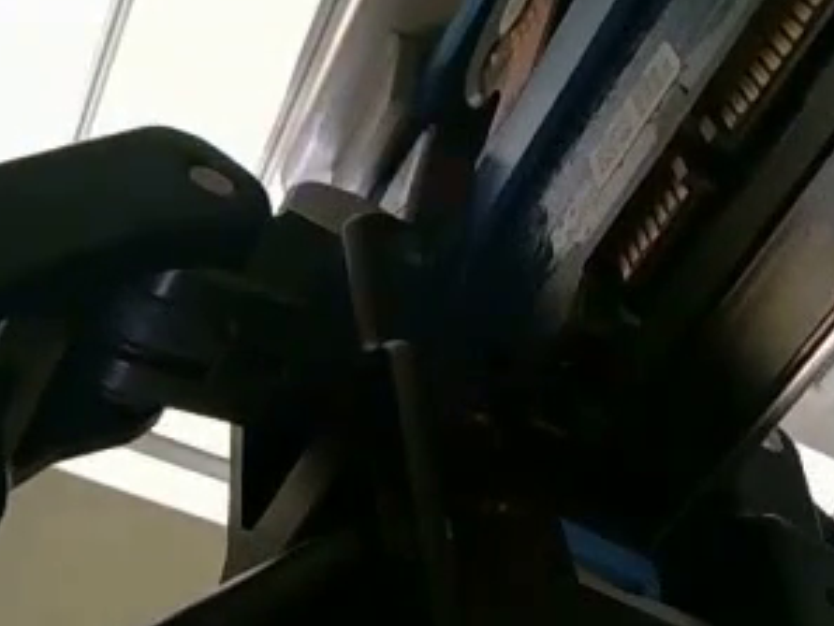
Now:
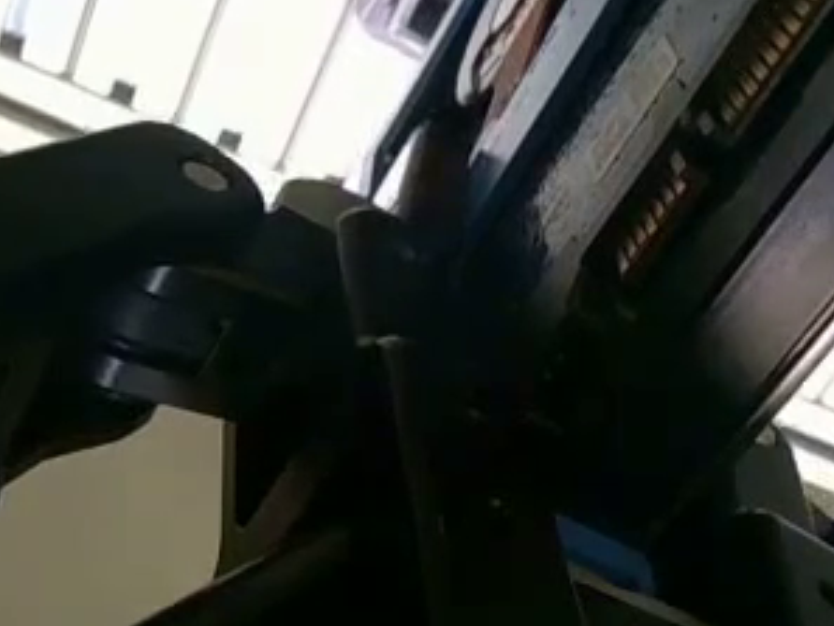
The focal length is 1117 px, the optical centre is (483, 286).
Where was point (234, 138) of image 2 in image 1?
hidden
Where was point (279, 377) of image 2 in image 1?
on the gripper
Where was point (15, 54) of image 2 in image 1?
out of view
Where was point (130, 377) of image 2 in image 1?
on the gripper
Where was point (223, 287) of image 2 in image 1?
on the gripper
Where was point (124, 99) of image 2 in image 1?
out of view
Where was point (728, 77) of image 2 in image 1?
on the gripper
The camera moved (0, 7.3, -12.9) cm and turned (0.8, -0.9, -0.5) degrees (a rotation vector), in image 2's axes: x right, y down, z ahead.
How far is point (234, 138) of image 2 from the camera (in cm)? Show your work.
Match in image 1: hidden, so can't triangulate
Estimated depth: about 40.2 cm
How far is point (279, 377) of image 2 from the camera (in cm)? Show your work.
Match in image 1: it moves with the camera, so can't triangulate
Estimated depth: about 11.2 cm
